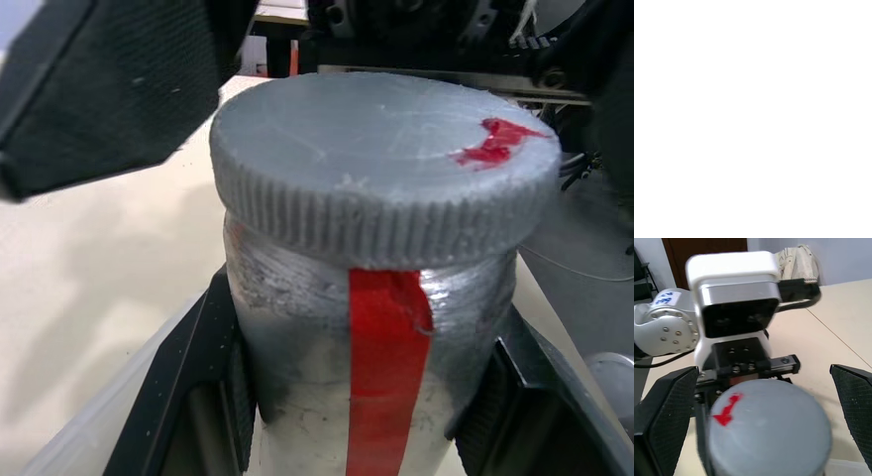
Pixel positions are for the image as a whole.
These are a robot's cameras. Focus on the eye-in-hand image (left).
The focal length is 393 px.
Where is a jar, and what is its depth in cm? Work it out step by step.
Position in the image: (375, 385)
Edges: (228, 274), (513, 274)
Apparent span = 513 − 228 = 285 px
True span ≈ 4.4 cm
Depth = focal length × true span / apparent span = 393 × 4.4 / 285 = 6.1 cm
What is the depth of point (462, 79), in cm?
8.9
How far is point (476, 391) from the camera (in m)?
0.067
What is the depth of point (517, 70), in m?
0.085
